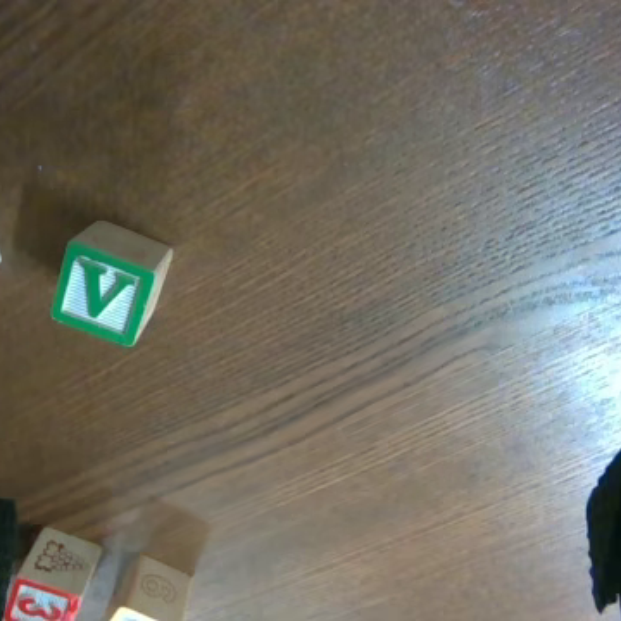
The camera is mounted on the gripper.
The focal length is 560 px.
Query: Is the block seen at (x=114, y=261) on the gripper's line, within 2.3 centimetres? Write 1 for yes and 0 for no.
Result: 0
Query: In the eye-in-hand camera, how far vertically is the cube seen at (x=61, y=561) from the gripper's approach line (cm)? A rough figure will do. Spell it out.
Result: fourteen centimetres down
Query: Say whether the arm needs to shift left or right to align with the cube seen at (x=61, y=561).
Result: left
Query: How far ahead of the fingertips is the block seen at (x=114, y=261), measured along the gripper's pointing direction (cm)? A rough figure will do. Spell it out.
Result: ten centimetres
